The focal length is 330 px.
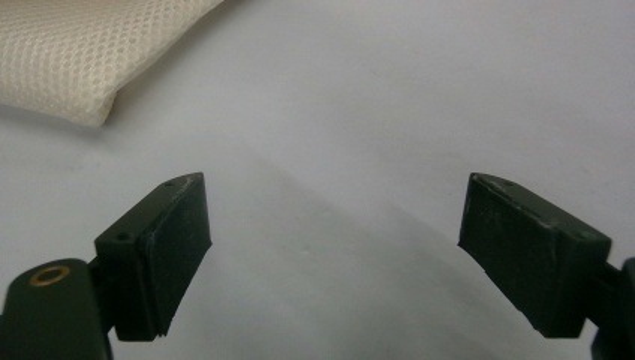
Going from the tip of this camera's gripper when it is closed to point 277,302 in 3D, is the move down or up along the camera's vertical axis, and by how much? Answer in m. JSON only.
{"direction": "down", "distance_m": 0.037}

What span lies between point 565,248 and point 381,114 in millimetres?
96

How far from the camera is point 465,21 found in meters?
0.17

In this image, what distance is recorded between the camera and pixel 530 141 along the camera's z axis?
135 millimetres

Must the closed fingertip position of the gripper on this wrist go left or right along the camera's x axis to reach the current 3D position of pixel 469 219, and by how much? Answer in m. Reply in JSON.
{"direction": "right", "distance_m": 0.034}

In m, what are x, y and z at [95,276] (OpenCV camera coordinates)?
(-0.044, 0.019, 0.064)

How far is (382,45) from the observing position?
6.45 inches

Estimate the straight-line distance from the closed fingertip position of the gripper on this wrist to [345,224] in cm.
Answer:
1.8

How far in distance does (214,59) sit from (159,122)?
1.73 inches

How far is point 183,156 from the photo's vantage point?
0.14 metres

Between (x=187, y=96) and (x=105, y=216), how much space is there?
6.6 centimetres

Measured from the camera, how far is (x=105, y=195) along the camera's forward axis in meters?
0.14

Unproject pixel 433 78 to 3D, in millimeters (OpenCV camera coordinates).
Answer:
(55, -47, 153)

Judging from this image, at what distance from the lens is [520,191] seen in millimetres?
80

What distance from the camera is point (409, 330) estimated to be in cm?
10.7

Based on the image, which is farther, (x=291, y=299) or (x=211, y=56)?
(x=211, y=56)

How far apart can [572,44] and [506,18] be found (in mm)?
32

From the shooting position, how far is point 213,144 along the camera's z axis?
0.480 ft

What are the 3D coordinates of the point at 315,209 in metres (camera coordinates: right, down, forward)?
(-0.001, 0.012, 0.131)

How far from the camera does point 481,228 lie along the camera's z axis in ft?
0.28

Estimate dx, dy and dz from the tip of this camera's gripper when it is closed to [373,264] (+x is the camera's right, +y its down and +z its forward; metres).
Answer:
(0.012, 0.024, 0.006)

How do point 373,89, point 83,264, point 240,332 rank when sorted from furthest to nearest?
1. point 373,89
2. point 240,332
3. point 83,264

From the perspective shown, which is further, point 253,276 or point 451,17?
point 451,17

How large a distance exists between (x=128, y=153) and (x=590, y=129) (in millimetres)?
201

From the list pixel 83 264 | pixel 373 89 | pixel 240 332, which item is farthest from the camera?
pixel 373 89

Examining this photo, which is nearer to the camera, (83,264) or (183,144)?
(83,264)

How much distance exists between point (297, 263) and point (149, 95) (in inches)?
4.49
